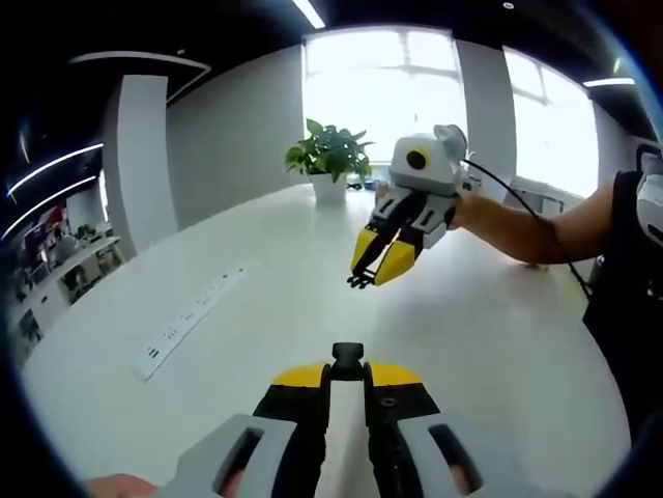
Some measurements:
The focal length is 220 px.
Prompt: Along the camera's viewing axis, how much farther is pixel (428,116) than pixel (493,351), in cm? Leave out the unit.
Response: 162.2

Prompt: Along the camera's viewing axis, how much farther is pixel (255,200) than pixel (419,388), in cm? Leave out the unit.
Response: 109.3

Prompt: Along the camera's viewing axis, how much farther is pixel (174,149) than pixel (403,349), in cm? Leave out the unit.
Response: 157.9

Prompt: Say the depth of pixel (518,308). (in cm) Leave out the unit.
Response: 22.9

